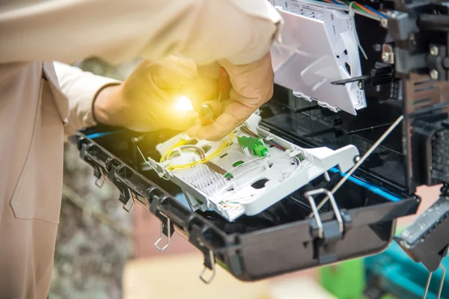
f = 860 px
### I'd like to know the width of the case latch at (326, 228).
4.5 centimeters, roughly.

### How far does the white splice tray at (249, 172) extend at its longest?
24.0 centimeters.

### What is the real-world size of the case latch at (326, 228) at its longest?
Roughly 8.2 centimeters.

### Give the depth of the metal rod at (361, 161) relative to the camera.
105.8 centimeters from the camera.

